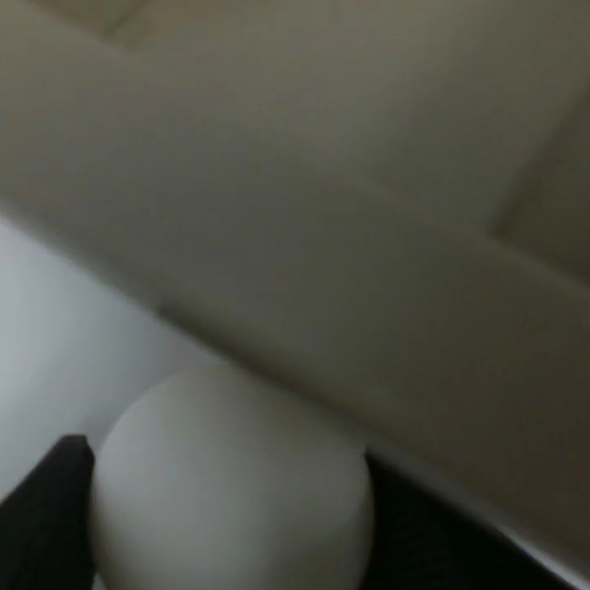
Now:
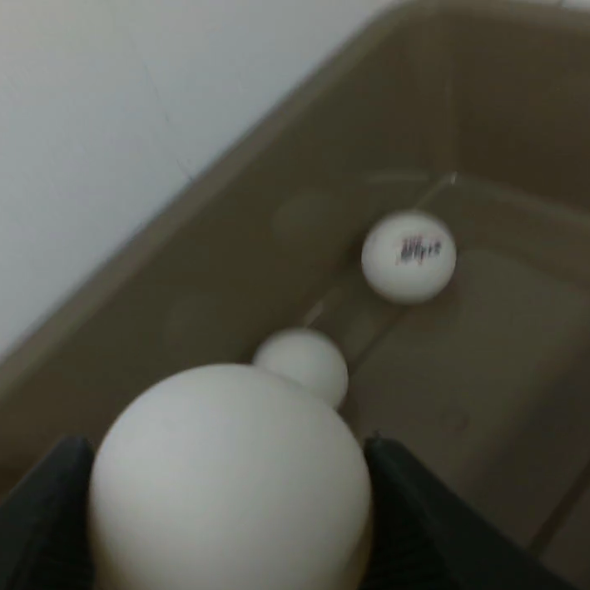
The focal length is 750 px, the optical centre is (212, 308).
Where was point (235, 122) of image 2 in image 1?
out of view
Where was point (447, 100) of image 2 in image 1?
out of view
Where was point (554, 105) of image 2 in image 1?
out of view
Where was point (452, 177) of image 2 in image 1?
out of view
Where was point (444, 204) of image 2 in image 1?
out of view
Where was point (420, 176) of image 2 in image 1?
out of view
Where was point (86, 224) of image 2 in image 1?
out of view
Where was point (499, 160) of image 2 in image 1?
out of view
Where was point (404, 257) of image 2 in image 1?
out of view
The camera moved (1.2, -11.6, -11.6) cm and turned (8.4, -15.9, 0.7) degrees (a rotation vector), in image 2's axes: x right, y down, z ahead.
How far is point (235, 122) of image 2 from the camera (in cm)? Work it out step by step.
In image 1: out of view, so can't triangulate
Depth ≈ 30.5 cm
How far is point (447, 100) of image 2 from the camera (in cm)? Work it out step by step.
In image 1: out of view, so can't triangulate
Depth ≈ 35.0 cm
